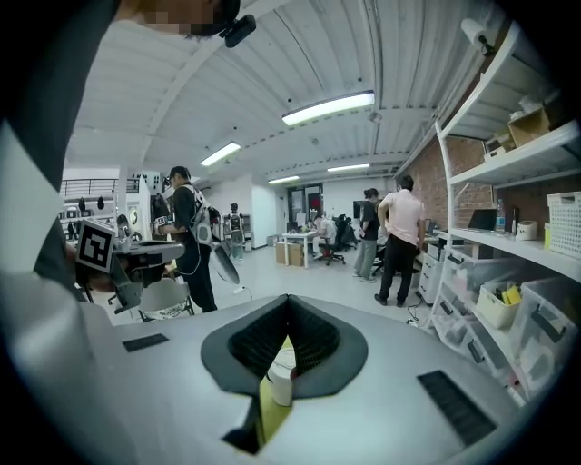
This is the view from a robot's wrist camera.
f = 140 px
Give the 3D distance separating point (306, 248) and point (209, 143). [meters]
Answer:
roughly 3.12 meters
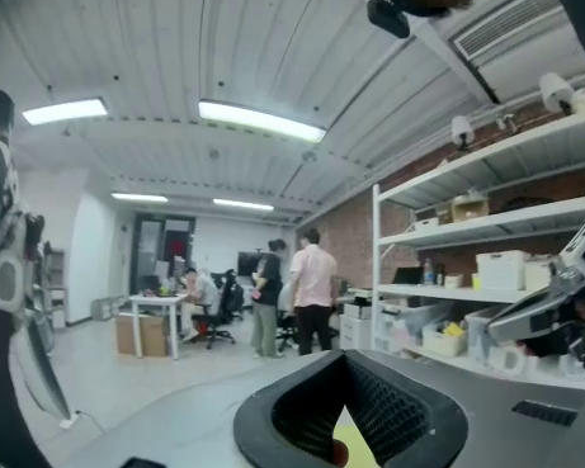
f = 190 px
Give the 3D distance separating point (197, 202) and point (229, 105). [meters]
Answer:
roughly 3.44 meters
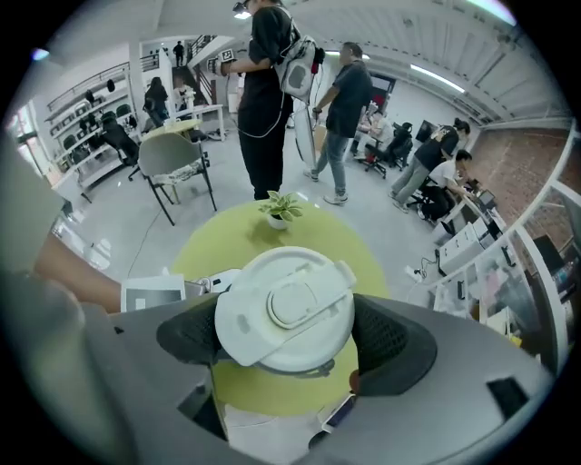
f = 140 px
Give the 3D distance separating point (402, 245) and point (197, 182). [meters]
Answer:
roughly 2.61 meters
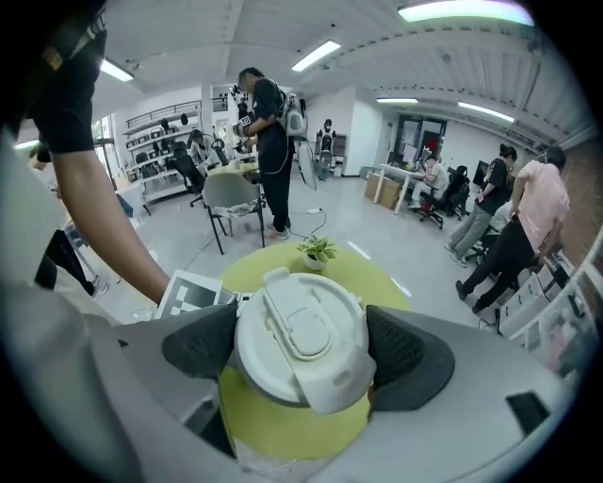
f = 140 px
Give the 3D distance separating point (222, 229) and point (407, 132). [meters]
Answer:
roughly 6.39 meters
